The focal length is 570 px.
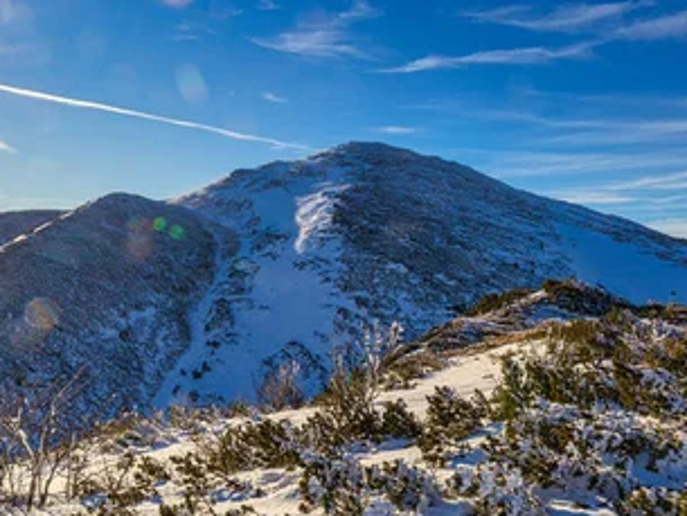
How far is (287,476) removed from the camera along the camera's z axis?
8182 mm

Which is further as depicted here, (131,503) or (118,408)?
(118,408)

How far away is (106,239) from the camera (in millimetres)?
41874

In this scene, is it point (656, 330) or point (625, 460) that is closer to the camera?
point (625, 460)

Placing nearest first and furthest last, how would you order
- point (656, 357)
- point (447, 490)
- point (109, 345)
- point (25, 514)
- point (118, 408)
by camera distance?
point (447, 490) → point (25, 514) → point (656, 357) → point (118, 408) → point (109, 345)

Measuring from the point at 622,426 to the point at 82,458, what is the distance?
9.22 m

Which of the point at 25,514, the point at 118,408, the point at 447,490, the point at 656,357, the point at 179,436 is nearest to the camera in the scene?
the point at 447,490

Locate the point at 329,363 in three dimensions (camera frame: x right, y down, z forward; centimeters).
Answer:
(-72, 555, 2914)

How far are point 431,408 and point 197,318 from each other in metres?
28.0

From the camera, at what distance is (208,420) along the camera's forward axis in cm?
1375

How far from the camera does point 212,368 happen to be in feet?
95.2

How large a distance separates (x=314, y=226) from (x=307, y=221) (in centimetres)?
258

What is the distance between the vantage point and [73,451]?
385 inches

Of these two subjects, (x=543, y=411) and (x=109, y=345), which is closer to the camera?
(x=543, y=411)

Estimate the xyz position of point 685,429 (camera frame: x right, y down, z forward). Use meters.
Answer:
(4.57, 2.31, 7.50)

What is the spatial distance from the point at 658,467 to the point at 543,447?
132cm

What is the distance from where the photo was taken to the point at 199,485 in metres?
8.14

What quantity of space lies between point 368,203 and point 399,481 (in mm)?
56433

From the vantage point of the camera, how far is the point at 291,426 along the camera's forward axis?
33.2ft

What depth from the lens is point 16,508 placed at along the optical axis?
26.9 ft

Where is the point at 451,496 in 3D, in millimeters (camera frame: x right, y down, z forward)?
(1245, 2776, 6412)

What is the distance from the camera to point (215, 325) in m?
34.2

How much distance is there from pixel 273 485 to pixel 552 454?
3.81 m
